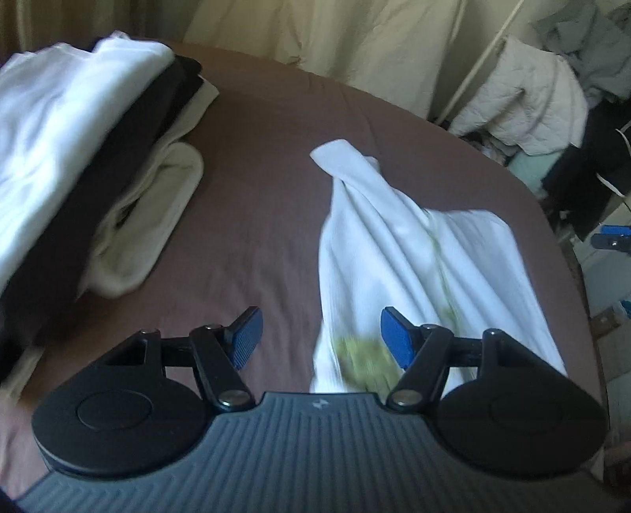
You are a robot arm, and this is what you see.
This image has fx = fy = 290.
Is the loose sleeve located at x=339, y=158 nearer than 50 cm to the camera or not? (Y/N)
Y
I need to know: is the green printed motif located at x=363, y=355 over 20 cm from the camera? (Y/N)
Y
Verify: the brown bed cover located at x=256, y=190 has smaller depth from the camera than the point at x=292, y=334. (Y/N)
N
What is the direct line distance between the green printed motif located at x=363, y=355 and the loose sleeve located at x=339, y=158? Answer in centimetres. Leave out the unit.
26.3
